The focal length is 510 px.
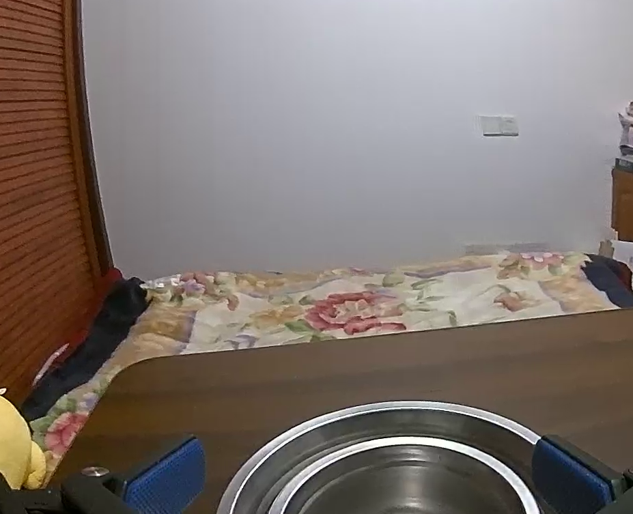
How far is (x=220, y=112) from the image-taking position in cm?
223.1

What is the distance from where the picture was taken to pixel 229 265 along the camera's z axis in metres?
2.421

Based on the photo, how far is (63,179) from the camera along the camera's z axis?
4.090 feet

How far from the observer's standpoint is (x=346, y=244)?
2.372 metres

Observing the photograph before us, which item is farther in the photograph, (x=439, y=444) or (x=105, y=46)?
(x=105, y=46)

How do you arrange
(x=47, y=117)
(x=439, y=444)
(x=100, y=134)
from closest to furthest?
(x=439, y=444) → (x=47, y=117) → (x=100, y=134)

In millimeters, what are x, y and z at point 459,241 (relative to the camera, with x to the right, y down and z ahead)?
(672, -82, 2344)

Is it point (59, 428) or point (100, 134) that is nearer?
point (59, 428)

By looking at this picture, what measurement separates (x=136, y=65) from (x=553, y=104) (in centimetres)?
195.7

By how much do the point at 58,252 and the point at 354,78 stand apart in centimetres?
149.1

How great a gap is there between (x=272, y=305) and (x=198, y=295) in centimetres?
22.6

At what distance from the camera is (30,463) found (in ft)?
2.203

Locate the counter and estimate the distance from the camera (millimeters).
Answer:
(504, 368), 460 millimeters

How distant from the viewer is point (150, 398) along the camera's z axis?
482mm

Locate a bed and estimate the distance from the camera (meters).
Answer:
(368, 304), 1.391 meters

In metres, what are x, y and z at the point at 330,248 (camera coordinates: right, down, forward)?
(0.063, -0.041, 2.381)

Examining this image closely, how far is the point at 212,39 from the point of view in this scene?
2142 mm

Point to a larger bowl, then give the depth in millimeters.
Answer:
[242, 505], 231 millimeters

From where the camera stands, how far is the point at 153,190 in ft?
7.682

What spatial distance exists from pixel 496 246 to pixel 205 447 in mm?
2180
